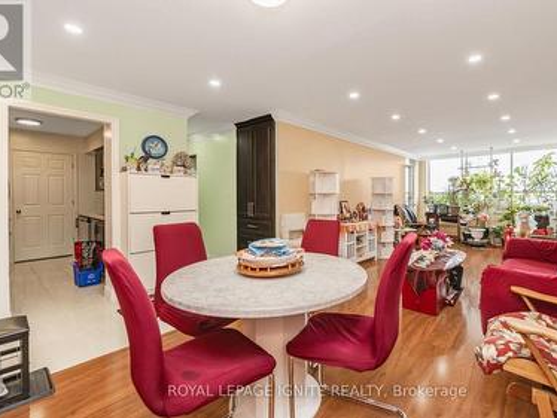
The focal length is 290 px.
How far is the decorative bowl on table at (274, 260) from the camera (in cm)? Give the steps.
Opposite edges: (236, 259), (303, 256)
Real size ≈ 39.2 cm
Size in the image = √((303 - 236)² + (259 - 256)²) = 67 px
Depth = focal length · real size / size in the image = 290 · 39.2 / 67 = 169.7 cm
